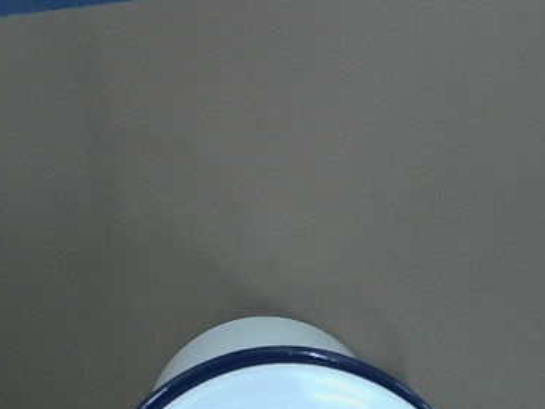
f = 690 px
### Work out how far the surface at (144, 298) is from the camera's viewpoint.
Around 0.292 metres

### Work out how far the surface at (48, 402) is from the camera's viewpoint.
Around 0.287 metres

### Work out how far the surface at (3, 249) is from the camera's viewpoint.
Around 0.292 metres

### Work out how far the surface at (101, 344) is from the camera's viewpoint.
Around 0.290 metres

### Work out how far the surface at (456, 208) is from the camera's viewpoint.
Around 0.300 metres

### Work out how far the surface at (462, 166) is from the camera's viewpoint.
Around 0.302 metres

